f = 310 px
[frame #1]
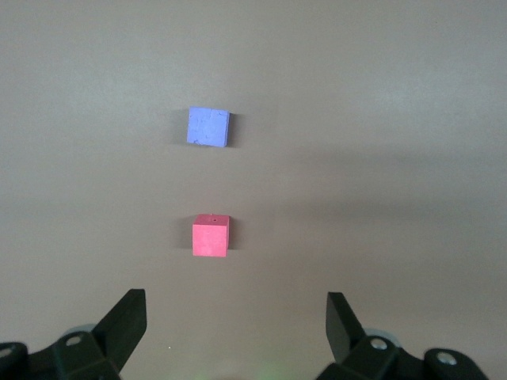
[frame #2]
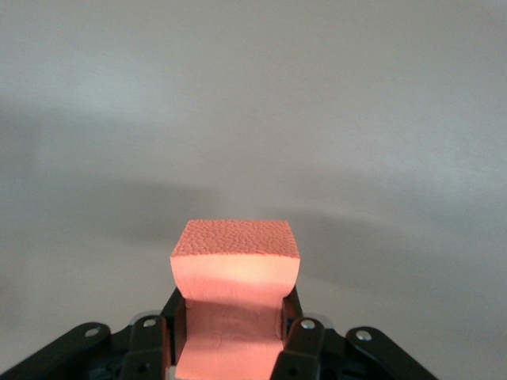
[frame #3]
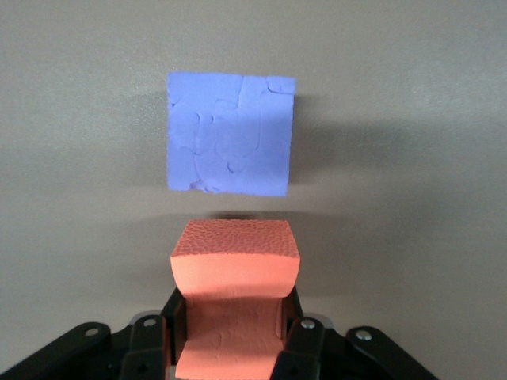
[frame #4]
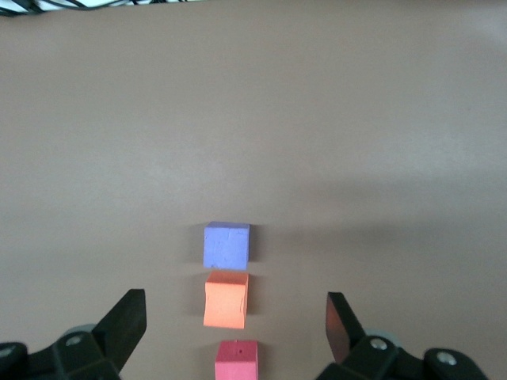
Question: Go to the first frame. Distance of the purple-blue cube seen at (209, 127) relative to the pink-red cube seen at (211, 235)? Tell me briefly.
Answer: About 18.5 cm apart.

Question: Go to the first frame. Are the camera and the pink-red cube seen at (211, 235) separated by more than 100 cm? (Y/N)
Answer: N

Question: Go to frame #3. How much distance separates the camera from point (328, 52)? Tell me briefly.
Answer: Approximately 19.7 cm.

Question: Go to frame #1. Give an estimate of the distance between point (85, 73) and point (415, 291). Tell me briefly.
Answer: Straight line: 76.2 cm.

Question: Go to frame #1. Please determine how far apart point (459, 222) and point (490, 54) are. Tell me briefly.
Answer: Roughly 31.1 cm in a straight line.

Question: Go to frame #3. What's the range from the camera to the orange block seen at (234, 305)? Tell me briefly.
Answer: About 13.6 cm from the camera.

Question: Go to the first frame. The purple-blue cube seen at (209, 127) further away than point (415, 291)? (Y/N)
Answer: N

